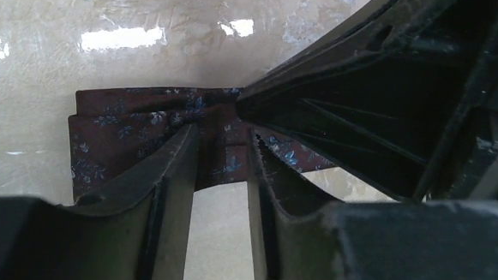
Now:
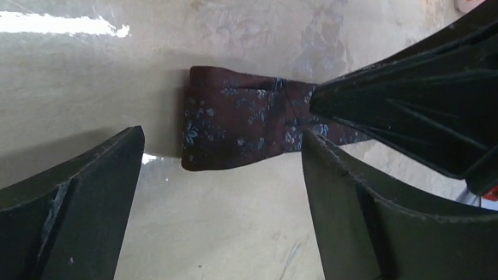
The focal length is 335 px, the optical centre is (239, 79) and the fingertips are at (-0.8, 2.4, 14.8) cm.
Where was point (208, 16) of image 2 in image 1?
[125, 25]
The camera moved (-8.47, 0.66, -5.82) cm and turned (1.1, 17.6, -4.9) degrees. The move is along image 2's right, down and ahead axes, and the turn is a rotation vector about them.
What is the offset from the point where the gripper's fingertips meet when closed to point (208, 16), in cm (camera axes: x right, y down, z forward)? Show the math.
Match in image 1: (125, 25)
Lens distortion: small
Without the rotation = (125, 25) rotated by (-1.1, -17.6, 4.9) degrees = (-1, 7)
Disparity in x = -1 - 208 = -209 px
Pixels from centre = -1 - 239 = -240 px
Depth = (focal length · move right - pixels from centre · move ahead) / disparity = (335 · (-8.47) - (-240) · (-5.82)) / (-209) = (-2837.45 - 1396.8) / (-209) = -4234.25 / (-209) = 20.3 cm
Right of the camera = (x - centre x) · depth / focal length = (208 - 239) · 20.3 / 335 = -1.9 cm
Down from the camera = (y - centre y) · depth / focal length = (16 - 79) · 20.3 / 335 = -3.8 cm
Offset = (right, down, depth) - fingertips = (-1.9, -3.8, 20.3) - (-0.8, 2.4, 14.8) = (-1.1, -6.2, 5.5) cm
Between the fingers? no
